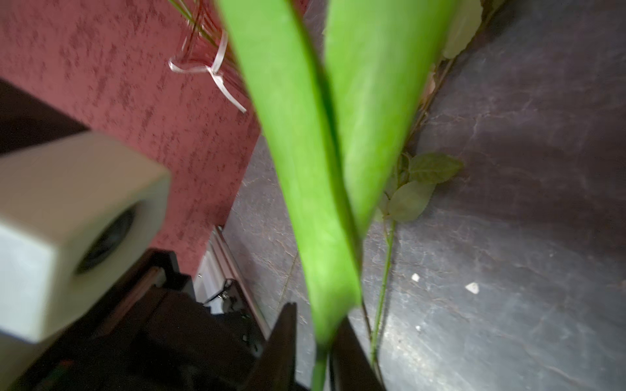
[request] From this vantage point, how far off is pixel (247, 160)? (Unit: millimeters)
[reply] 644
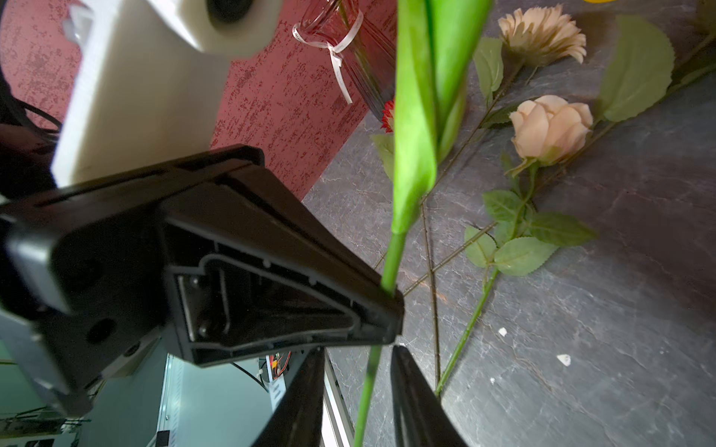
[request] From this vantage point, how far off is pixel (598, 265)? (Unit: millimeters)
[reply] 228
